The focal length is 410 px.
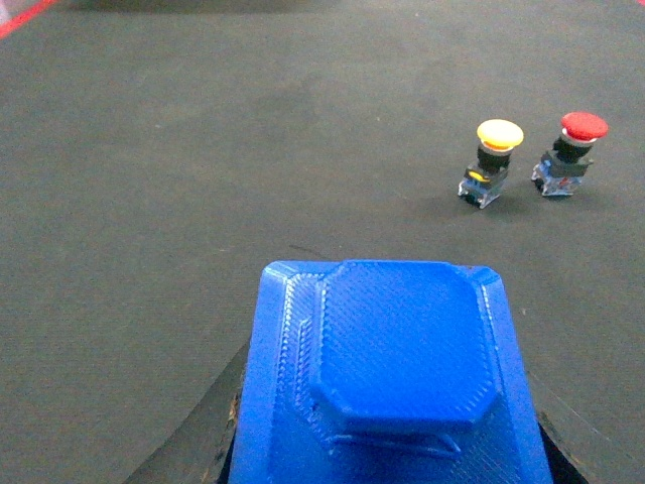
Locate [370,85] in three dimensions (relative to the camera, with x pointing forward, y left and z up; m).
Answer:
(0.605, -0.058, 0.247)

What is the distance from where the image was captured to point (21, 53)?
0.684 meters

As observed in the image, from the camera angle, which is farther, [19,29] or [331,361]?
[19,29]

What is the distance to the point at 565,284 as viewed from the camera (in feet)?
1.123

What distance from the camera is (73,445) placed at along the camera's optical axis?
0.844 feet

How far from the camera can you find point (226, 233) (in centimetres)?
38.6

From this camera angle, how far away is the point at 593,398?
275mm

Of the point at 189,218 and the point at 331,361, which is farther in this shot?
the point at 189,218

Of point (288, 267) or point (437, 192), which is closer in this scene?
point (288, 267)

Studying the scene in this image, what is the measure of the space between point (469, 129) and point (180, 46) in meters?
0.517

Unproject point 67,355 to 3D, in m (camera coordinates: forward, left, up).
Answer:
(0.298, 0.194, -0.077)

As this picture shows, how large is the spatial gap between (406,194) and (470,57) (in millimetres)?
402

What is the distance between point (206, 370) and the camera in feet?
0.955

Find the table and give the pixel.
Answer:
(151, 180)

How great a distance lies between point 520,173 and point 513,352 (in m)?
0.431

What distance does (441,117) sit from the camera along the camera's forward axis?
0.538 metres

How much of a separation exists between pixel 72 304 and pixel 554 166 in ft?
1.481

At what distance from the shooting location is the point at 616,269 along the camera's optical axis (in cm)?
35.4
